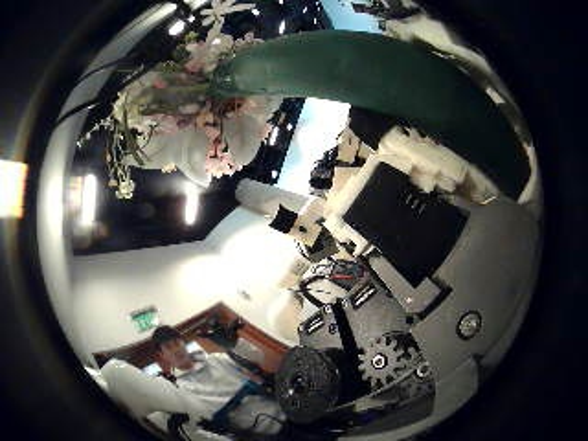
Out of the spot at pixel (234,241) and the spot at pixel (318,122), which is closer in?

The spot at pixel (234,241) sits closer.

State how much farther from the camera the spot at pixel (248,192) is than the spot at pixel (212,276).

Roughly 113 cm farther from the camera.

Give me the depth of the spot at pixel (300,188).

About 427 cm from the camera.

